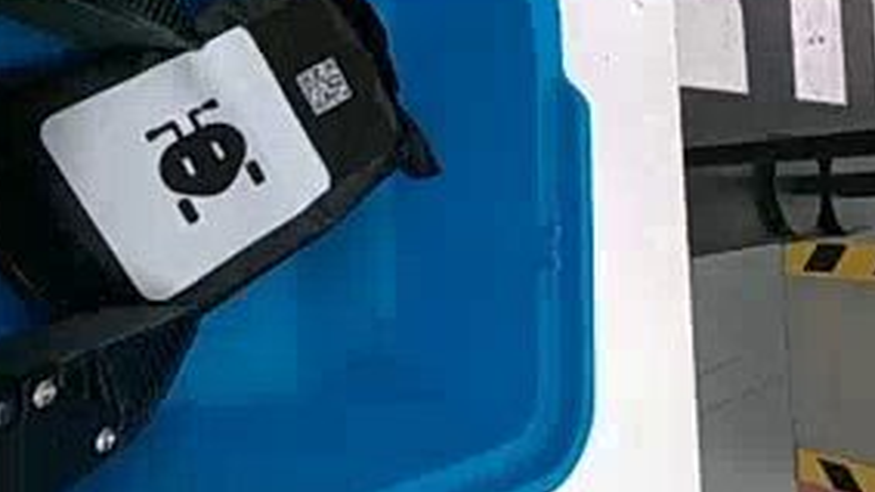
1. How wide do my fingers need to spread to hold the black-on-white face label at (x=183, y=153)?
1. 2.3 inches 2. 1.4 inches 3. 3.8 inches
1. 2.3 inches
